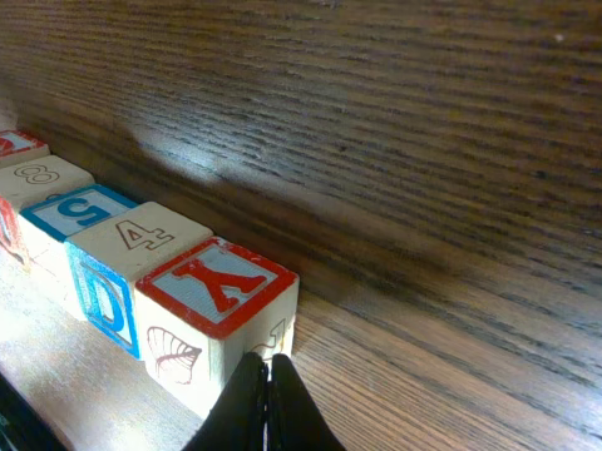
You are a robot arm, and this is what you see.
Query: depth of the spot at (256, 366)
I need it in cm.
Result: It's 8.4 centimetres away.
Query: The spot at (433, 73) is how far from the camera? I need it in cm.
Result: Roughly 7.0 centimetres from the viewpoint.
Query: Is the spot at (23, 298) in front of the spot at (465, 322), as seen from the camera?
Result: No
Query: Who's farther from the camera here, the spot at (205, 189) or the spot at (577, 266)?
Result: The spot at (205, 189) is further away.
